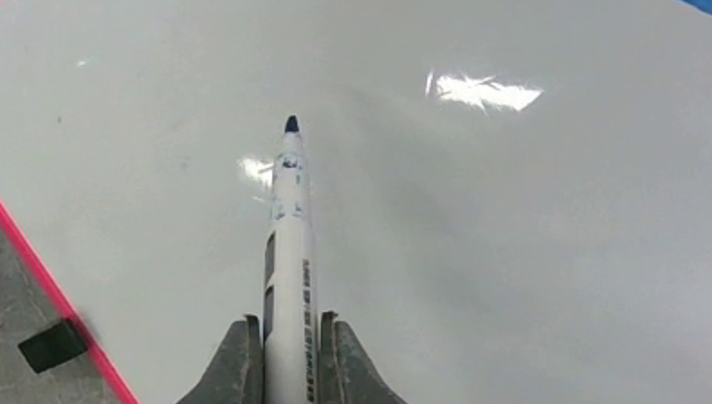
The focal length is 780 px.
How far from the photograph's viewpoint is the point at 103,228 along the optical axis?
249 millimetres

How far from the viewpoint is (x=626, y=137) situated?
0.585 feet

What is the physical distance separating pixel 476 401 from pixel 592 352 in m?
0.04

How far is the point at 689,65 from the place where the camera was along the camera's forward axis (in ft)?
0.56

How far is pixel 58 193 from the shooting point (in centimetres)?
25.2

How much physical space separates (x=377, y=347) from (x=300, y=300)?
0.09 m

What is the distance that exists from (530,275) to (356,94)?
0.06m

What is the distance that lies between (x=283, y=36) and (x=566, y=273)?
9.3cm

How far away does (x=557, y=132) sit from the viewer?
0.603 ft

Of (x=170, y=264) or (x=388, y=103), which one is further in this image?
(x=170, y=264)

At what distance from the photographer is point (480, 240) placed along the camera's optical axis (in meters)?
0.20

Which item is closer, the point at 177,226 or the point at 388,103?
the point at 388,103

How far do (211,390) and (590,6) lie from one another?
119 mm

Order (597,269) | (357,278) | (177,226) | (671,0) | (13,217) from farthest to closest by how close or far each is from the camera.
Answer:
(13,217)
(177,226)
(357,278)
(597,269)
(671,0)

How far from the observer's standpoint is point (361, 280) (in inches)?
8.48

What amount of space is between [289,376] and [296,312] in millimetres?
17

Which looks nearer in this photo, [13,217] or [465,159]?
[465,159]

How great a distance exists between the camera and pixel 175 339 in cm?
25.0

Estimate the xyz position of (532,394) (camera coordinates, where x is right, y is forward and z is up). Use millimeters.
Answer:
(46, 205, -50)

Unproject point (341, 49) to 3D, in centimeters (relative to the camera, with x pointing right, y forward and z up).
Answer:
(-0.4, 19.9, 3.8)

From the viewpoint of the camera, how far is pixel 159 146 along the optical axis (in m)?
0.23

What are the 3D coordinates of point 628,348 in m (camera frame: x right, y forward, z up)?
(0.066, 0.191, -0.036)

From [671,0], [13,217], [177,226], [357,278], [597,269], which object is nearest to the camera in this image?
[671,0]
